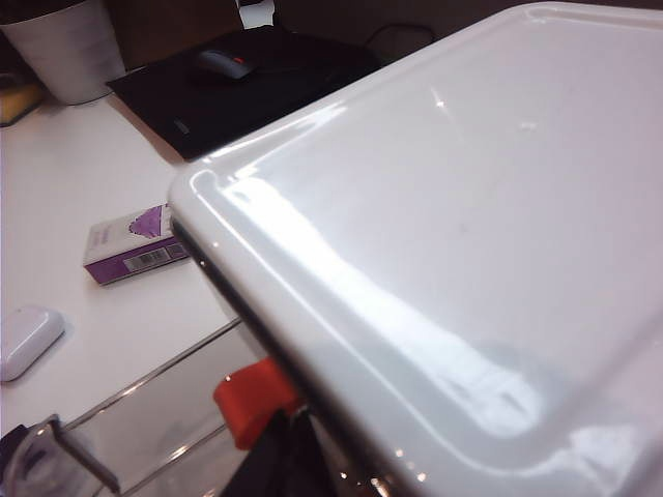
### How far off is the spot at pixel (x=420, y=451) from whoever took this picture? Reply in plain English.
Around 0.06 m.

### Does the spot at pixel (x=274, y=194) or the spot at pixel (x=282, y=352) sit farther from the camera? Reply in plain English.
Looks like the spot at pixel (x=274, y=194).

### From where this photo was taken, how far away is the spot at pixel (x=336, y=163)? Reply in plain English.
That's 0.13 m.

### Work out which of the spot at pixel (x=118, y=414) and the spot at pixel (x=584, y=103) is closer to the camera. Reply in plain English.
That would be the spot at pixel (x=584, y=103).

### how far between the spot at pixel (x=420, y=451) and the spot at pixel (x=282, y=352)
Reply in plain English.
I get 0.03 m.

